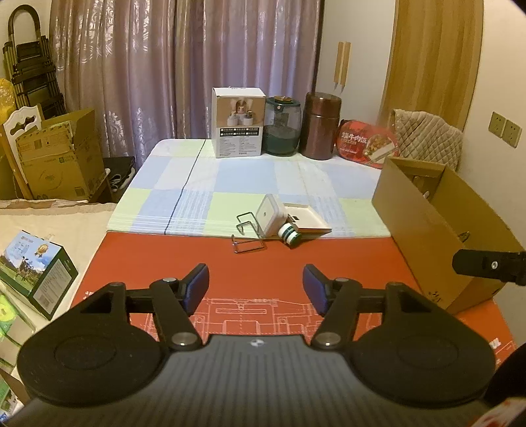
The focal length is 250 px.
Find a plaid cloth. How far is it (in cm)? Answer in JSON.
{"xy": [183, 191], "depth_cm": 54.0}
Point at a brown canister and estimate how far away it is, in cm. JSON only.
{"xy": [322, 107], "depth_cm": 63.3}
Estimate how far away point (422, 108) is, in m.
0.728
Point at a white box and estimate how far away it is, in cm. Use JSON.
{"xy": [238, 108], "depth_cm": 60.2}
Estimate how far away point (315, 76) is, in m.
1.349
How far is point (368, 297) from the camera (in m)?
0.089
